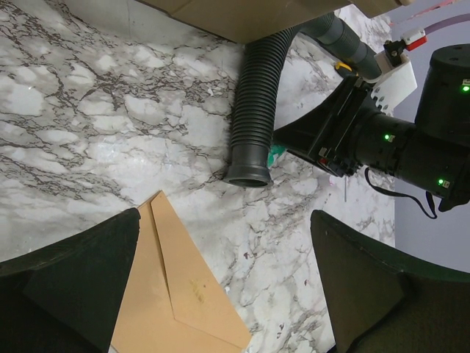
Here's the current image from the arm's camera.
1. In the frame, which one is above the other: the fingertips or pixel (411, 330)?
The fingertips
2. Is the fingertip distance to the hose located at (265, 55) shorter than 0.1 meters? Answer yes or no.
No
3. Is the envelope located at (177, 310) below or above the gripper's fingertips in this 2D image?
Below
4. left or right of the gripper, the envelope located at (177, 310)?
Left!
